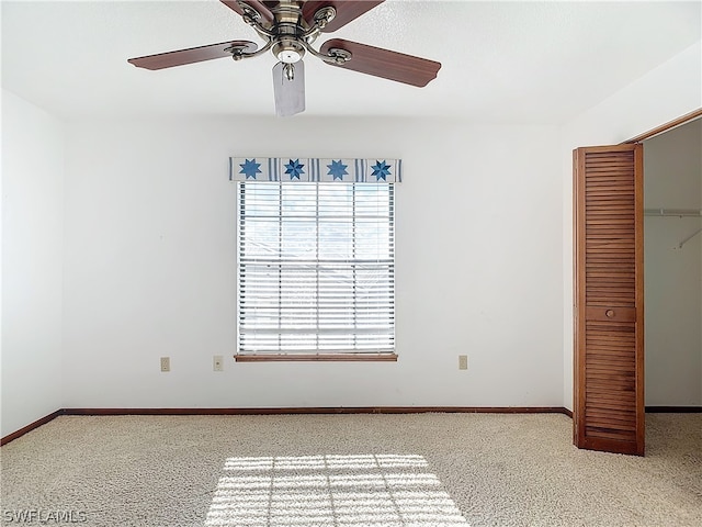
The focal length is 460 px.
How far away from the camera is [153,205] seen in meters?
3.51

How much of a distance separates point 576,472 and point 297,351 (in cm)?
199

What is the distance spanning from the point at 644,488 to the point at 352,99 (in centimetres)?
281

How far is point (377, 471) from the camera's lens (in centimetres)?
252

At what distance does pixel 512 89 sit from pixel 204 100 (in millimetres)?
2028

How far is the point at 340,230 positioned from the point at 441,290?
912 millimetres

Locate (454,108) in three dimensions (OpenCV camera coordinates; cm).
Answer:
(73, -110, 326)

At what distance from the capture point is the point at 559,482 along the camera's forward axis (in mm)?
2396

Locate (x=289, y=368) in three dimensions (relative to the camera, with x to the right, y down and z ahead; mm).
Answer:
(-472, 798, 3504)

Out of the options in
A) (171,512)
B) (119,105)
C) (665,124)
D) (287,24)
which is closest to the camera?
(287,24)

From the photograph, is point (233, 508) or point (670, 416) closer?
point (233, 508)

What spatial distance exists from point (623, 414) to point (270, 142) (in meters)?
3.01

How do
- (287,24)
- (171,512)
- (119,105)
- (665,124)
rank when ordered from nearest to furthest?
(287,24) → (171,512) → (665,124) → (119,105)

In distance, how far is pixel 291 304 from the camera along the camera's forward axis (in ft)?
11.6

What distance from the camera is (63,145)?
11.5ft

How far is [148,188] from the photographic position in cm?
351

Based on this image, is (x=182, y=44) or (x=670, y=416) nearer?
(x=182, y=44)

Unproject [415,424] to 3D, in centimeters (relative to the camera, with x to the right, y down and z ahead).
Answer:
(46, 114, 326)

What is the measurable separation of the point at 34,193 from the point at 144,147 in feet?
2.63

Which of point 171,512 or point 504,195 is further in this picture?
point 504,195

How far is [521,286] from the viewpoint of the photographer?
3.57 m

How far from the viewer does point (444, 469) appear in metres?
2.54

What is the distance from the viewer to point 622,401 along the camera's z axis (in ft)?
9.06
